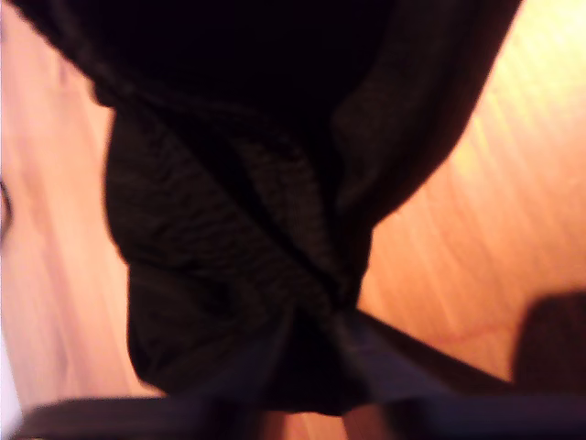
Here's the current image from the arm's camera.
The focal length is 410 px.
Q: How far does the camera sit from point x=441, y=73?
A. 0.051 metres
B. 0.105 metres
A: B
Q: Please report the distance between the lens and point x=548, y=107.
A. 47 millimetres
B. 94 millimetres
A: B
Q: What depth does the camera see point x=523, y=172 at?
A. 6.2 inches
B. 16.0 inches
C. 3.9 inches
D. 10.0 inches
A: C
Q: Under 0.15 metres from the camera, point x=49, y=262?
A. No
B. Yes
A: A
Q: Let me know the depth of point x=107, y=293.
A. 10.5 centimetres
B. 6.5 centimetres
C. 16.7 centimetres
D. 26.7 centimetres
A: D
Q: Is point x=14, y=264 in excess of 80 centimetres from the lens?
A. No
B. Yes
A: A
